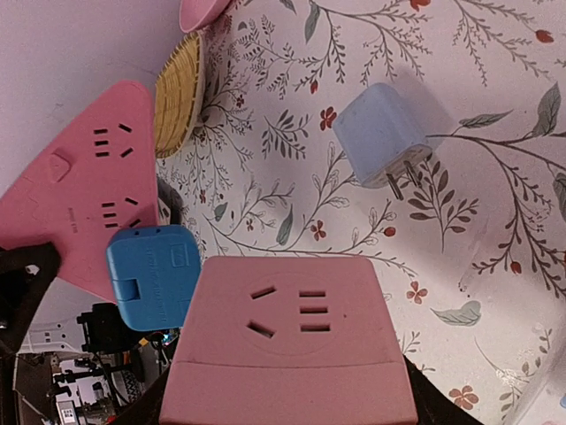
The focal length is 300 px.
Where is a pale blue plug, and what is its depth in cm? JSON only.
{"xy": [389, 146], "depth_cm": 13.8}
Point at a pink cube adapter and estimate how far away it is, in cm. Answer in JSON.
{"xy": [287, 350], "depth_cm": 7.0}
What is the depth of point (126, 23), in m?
0.426
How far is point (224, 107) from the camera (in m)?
0.323
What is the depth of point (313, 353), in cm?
6.9
